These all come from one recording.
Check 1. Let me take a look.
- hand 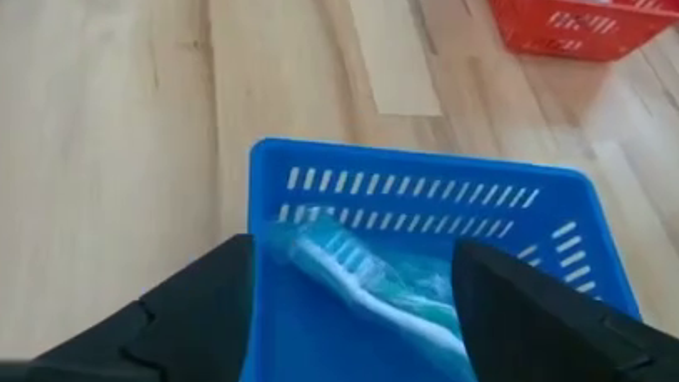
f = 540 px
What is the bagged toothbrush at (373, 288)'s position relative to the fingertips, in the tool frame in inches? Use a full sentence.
Measured from the fingertips in the gripper frame, the bagged toothbrush at (373, 288) lies 0.5 in to the right, 2.6 in down and 3.4 in forward.

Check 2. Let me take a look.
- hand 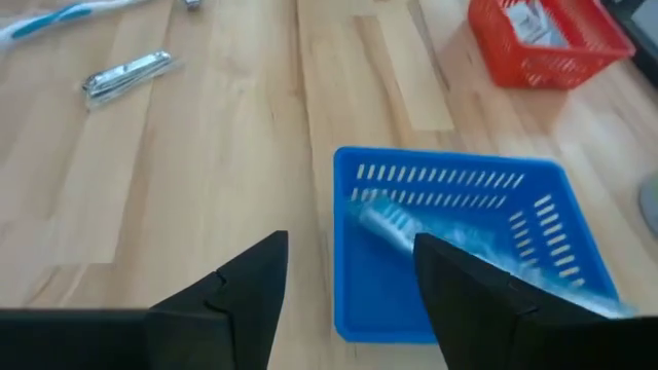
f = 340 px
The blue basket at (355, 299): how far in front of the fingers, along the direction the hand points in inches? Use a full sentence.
The along-axis distance from the fingertips to the blue basket at (355, 299) works out to 3.2 in.

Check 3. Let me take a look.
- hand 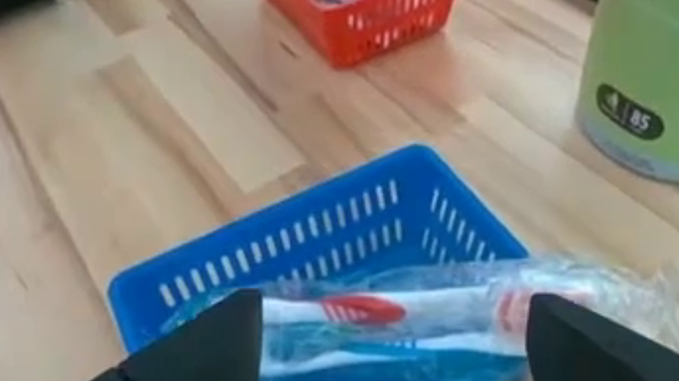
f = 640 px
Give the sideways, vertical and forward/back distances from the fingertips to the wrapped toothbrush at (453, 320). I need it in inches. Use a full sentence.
The end effector reaches the wrapped toothbrush at (453, 320) with its fingertips after moving 1.0 in to the right, 2.3 in down and 3.7 in forward.

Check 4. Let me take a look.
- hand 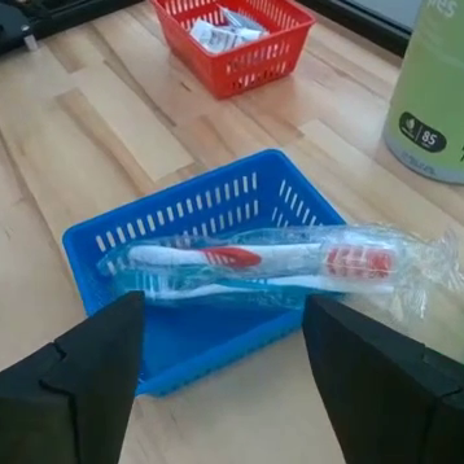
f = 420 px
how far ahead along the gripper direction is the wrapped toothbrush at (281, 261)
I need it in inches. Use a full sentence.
Only counting the approach direction, the wrapped toothbrush at (281, 261) is forward of the fingertip plane by 3.9 in.

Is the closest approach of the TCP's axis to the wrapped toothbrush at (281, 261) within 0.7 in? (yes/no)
No

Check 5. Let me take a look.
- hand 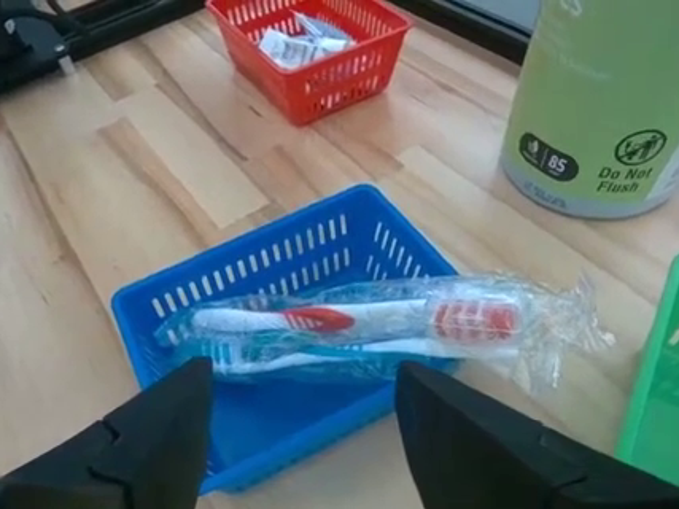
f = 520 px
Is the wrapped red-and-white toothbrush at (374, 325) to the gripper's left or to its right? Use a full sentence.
Compared with the jaws, the wrapped red-and-white toothbrush at (374, 325) is off to the right.

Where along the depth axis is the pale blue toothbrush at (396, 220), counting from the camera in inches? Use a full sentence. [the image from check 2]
From the lens, the pale blue toothbrush at (396, 220) is about 8.4 in away.

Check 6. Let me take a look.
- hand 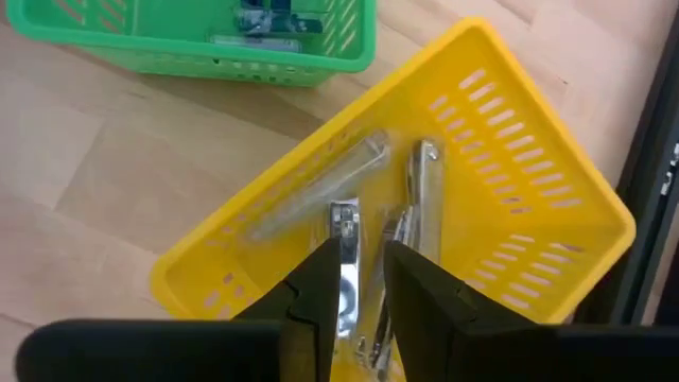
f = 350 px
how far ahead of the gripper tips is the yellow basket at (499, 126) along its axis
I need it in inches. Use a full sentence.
The fingertips would draw even with the yellow basket at (499, 126) after a forward move of 2.3 in.

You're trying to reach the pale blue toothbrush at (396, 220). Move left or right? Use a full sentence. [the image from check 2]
In the photo, the pale blue toothbrush at (396, 220) is found to the right of the gripper.

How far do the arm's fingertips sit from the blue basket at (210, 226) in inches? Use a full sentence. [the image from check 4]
The blue basket at (210, 226) lies roughly 7.7 in from the fingertips.

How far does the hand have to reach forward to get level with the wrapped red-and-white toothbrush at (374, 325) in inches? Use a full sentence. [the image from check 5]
Counting only the direction the gripper points, the wrapped red-and-white toothbrush at (374, 325) is ahead of the jaw tips by 4.0 in.

